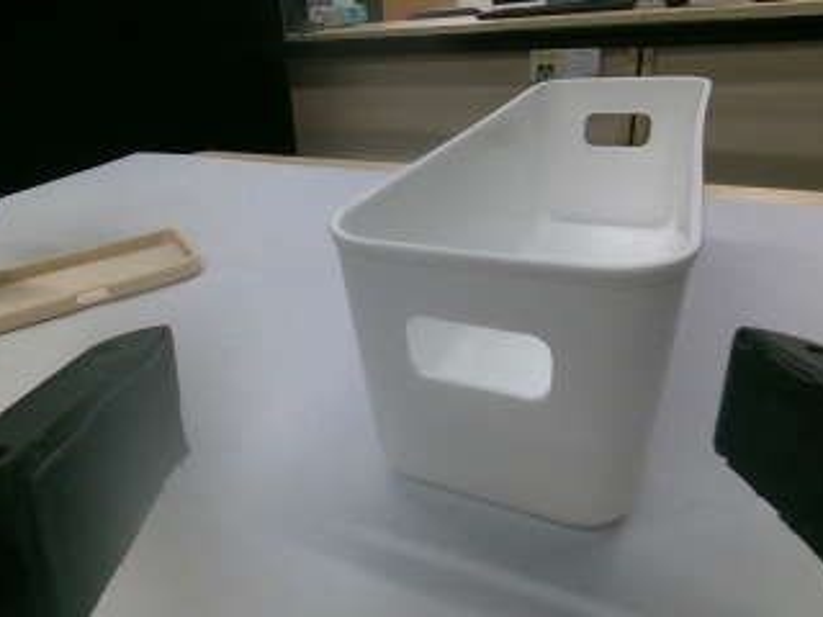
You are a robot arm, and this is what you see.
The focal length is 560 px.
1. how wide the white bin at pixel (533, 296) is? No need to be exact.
approx. 9 cm
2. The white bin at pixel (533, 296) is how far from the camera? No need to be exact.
approx. 13 cm
